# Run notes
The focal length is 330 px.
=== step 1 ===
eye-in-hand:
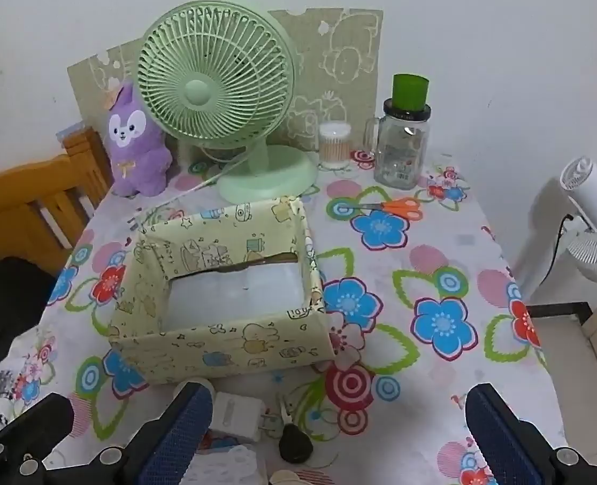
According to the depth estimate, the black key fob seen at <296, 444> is 262 mm from the camera.
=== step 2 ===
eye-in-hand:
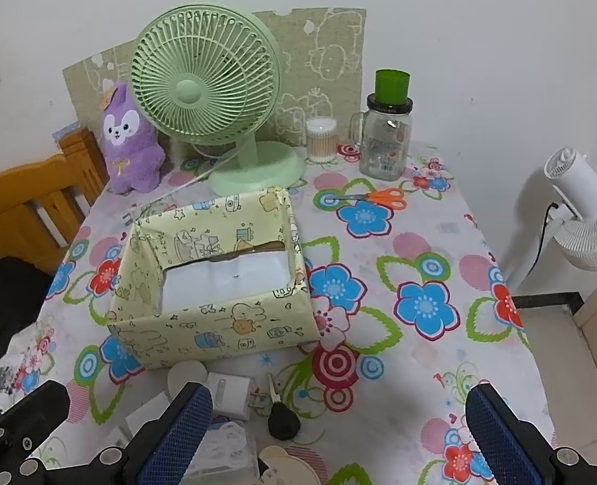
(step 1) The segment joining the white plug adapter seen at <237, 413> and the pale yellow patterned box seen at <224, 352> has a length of 61 mm.
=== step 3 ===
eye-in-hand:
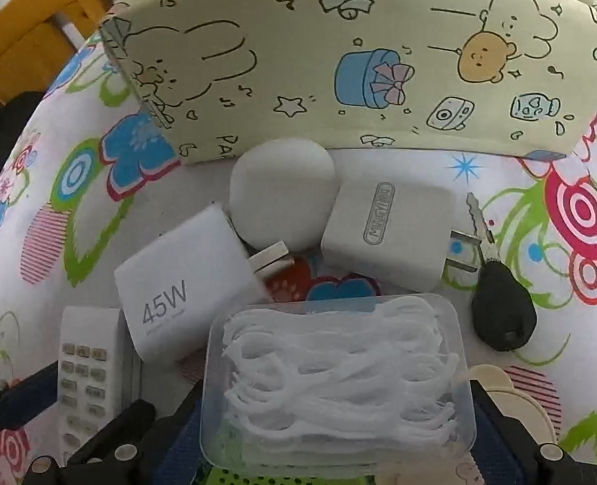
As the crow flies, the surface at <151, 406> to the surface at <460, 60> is 189 mm.
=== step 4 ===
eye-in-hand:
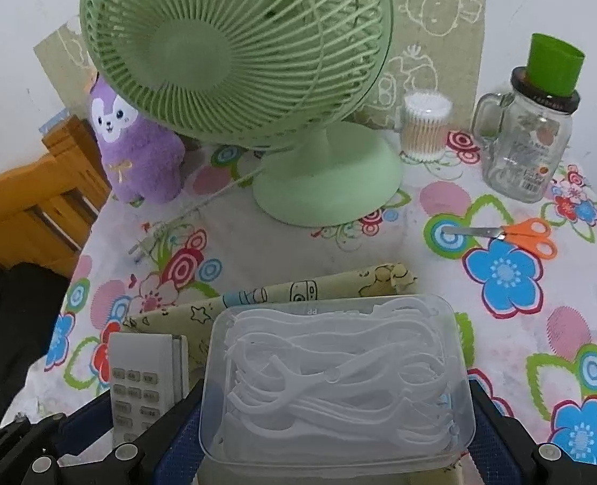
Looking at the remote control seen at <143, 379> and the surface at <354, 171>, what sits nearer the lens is the remote control seen at <143, 379>.
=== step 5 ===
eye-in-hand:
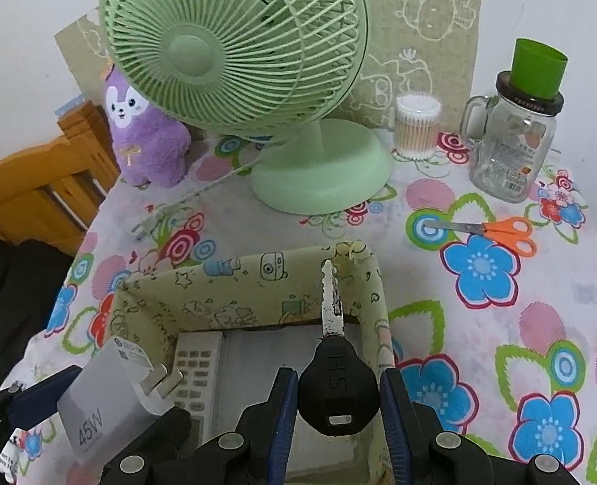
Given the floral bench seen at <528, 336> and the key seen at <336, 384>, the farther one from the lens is the floral bench.
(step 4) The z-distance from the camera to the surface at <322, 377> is 98 mm.
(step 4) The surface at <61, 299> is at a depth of 711 mm.
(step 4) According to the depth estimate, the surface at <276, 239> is 343 mm from the camera.
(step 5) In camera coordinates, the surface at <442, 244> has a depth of 311 mm.
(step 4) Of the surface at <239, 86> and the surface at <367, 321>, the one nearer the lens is the surface at <367, 321>.
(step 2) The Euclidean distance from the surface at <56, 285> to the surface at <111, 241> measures 128 mm.
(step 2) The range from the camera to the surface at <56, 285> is 454 mm.
